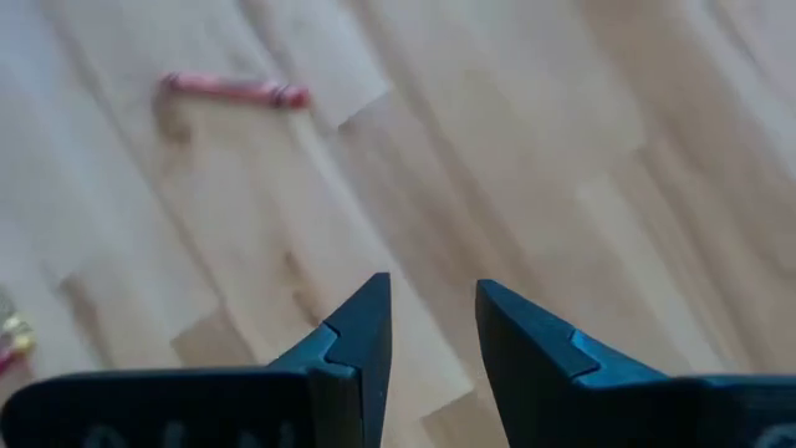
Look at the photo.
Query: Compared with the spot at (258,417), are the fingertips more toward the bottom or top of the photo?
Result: top
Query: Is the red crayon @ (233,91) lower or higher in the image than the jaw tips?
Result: higher
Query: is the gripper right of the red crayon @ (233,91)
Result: yes
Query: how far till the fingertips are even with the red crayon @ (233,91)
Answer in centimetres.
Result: ~12.4 centimetres
